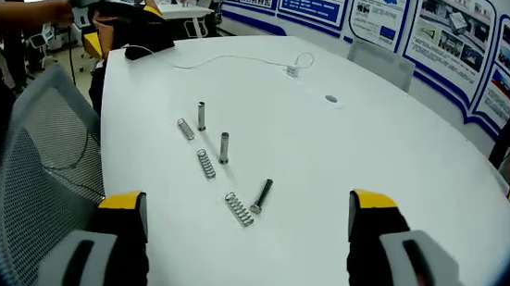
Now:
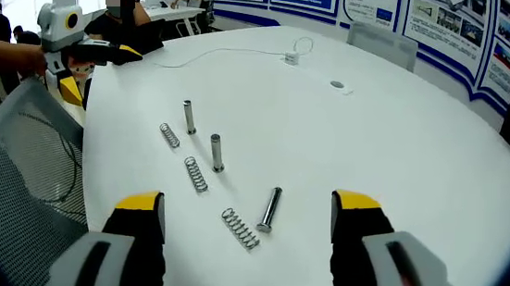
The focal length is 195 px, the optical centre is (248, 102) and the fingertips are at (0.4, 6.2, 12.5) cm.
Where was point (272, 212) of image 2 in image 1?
[263, 197]
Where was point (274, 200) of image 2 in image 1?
[265, 188]
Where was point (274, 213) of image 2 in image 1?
[265, 198]
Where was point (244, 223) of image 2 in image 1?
[243, 205]
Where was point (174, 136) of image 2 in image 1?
[190, 130]
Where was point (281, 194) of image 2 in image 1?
[271, 185]
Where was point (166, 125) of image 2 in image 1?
[183, 120]
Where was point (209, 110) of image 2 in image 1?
[217, 111]
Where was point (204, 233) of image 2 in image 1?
[209, 211]
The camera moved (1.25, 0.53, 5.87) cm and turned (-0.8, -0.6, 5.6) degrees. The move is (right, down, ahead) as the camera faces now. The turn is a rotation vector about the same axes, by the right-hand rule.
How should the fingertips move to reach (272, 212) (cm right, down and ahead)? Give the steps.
In image 1: (263, 197)
Lens distortion: too large to triangulate
Depth ≈ 19.2 cm
Right of the camera ≈ 2.6 cm
Down from the camera ≈ 12.3 cm
Offset = (right, down, depth) - fingertips = (2.6, 12.3, 19.2) - (0.4, 6.2, 12.5) = (2.2, 6.1, 6.7) cm
Would the fingertips close on that exact spot? no
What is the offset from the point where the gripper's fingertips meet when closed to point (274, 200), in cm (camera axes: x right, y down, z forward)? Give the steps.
In image 1: (265, 188)
Lens distortion: too large to triangulate
Depth ≈ 20.5 cm
Right of the camera ≈ 3.0 cm
Down from the camera ≈ 11.4 cm
Offset = (right, down, depth) - fingertips = (3.0, 11.4, 20.5) - (0.4, 6.2, 12.5) = (2.6, 5.2, 8.0) cm
Would the fingertips close on that exact spot? no
